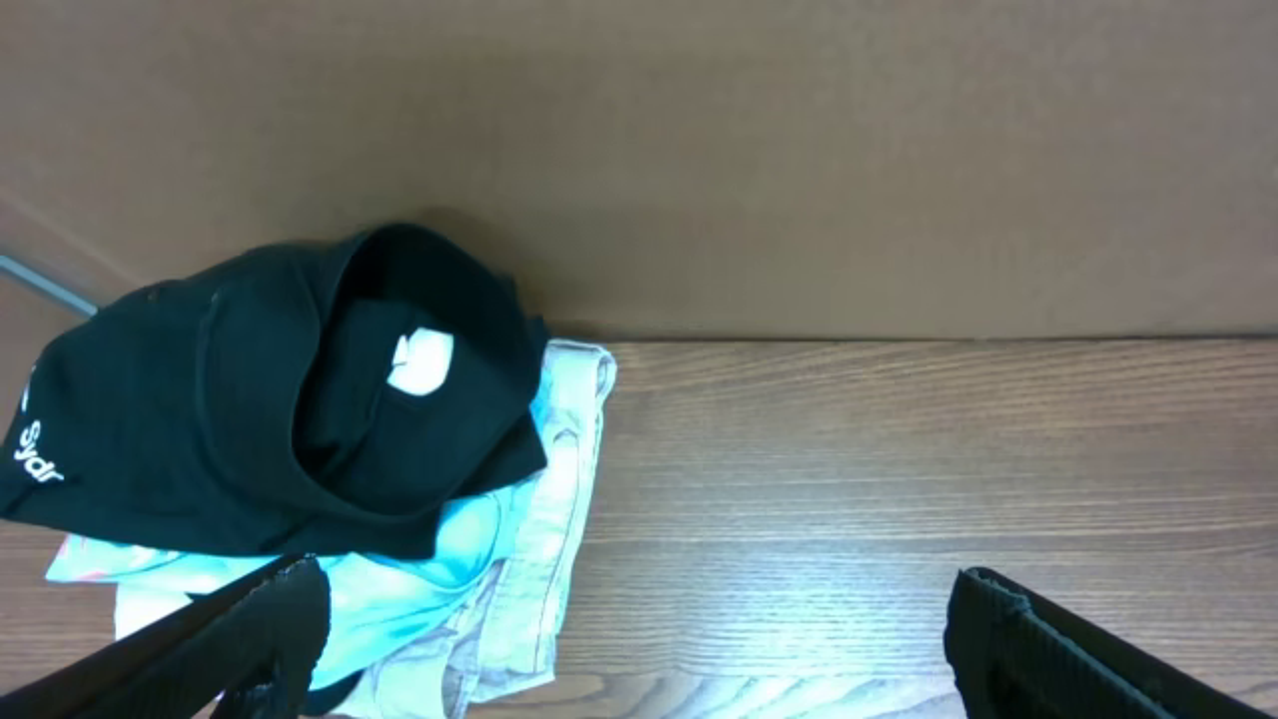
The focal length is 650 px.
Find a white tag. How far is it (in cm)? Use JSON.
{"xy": [418, 360], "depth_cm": 29.7}
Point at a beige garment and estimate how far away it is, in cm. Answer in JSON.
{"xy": [566, 480], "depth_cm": 40.9}
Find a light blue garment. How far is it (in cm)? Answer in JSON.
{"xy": [432, 570], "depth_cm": 31.9}
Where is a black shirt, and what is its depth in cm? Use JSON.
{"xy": [238, 400], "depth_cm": 27.0}
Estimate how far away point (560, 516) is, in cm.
39.6
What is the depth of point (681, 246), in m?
0.41
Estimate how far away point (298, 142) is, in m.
0.33
